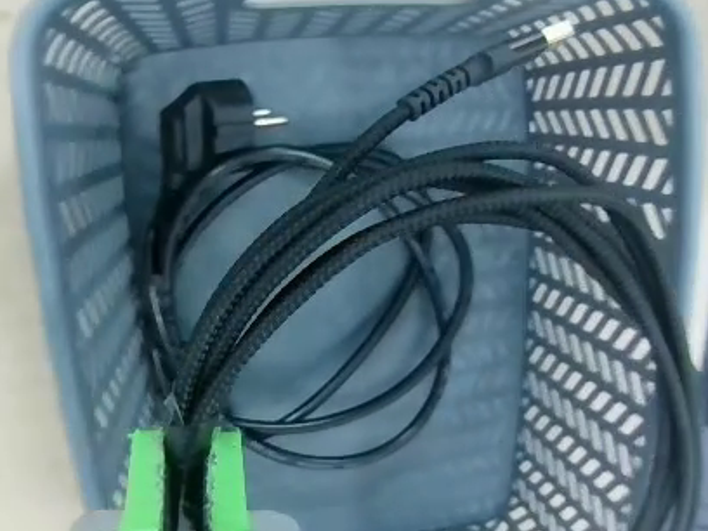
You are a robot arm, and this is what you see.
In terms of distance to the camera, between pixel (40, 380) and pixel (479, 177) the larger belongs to pixel (40, 380).
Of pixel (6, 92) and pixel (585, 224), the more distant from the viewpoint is pixel (6, 92).
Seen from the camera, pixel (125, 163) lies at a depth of 276 mm.
